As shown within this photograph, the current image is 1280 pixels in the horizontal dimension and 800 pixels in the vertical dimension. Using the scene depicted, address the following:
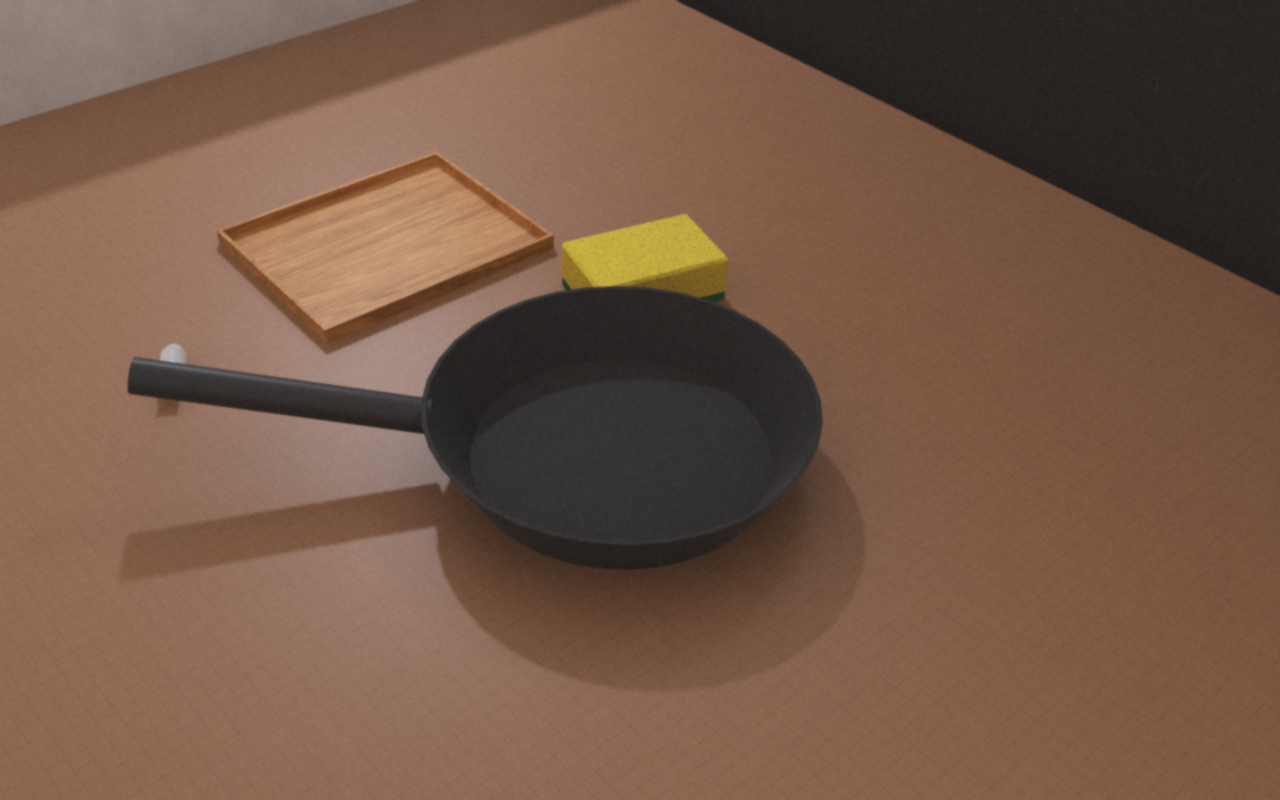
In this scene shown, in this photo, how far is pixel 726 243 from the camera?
1.04m

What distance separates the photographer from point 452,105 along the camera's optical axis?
3.907ft

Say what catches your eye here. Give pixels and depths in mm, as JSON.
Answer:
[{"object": "sponge", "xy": [648, 259], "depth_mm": 951}, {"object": "pan", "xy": [582, 420], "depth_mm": 865}]

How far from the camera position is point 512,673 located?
28.08 inches

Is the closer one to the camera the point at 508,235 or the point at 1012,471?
the point at 1012,471

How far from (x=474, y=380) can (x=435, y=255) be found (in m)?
0.18

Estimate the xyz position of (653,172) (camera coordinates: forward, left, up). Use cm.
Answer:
(111.4, -1.1, 18.6)

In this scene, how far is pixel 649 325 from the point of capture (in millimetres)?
910

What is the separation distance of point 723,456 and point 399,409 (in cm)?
20.0

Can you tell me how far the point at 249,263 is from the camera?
98.0 cm

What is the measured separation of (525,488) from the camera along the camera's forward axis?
815 millimetres

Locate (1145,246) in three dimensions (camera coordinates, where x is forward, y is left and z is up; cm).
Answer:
(105.1, -39.0, 11.8)

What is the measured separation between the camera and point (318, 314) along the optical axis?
944 mm

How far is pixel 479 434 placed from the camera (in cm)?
85.2

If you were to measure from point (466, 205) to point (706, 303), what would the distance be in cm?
25.6

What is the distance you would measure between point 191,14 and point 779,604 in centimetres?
79.4

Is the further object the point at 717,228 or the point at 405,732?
the point at 717,228

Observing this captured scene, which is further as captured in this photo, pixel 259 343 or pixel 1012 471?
pixel 259 343
